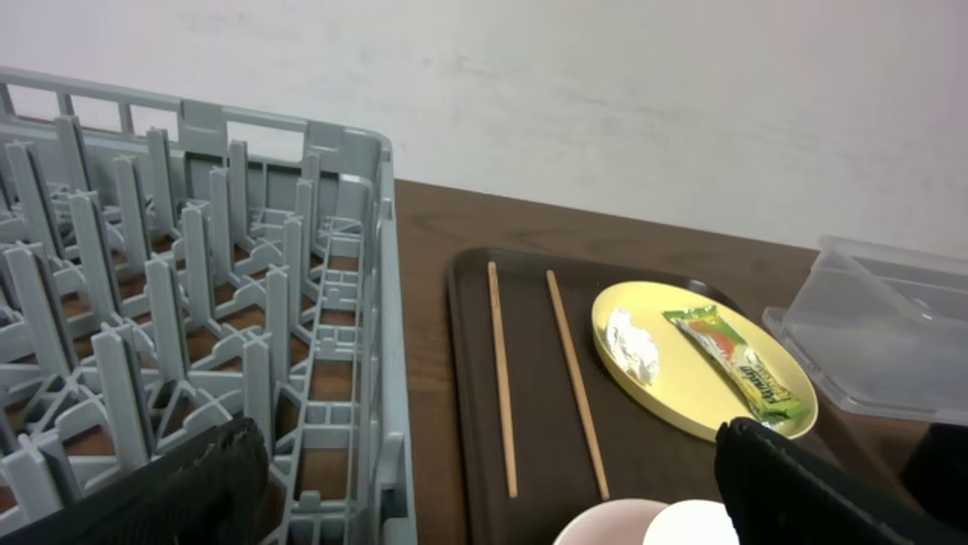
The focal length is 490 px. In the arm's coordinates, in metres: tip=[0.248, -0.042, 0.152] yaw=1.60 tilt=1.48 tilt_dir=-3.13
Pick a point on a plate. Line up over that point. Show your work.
Plate: pixel (688, 385)
Where the gripper would land: below the picture
Error right in the picture ≈ 0.199 m
Error up in the picture ≈ 0.219 m
Picture right, in the arm's axes = (cos(yaw), sin(yaw)) = (cos(1.60), sin(1.60)) = (-0.029, 1.000)
Picture up, in the arm's axes = (-sin(yaw), cos(yaw)) = (-1.000, -0.029)
Move = error right * picture right + error up * picture up = 0.199 * (-0.029, 1.000) + 0.219 * (-1.000, -0.029) = (-0.225, 0.193) m
Target = tip + move = (0.248, -0.042) + (-0.225, 0.193) = (0.023, 0.151) m
Distance to move = sqrt((-0.225)^2 + 0.193^2) = 0.296 m
Lined up to begin with (within 0.02 m)? 0.296 >= 0.02, so no
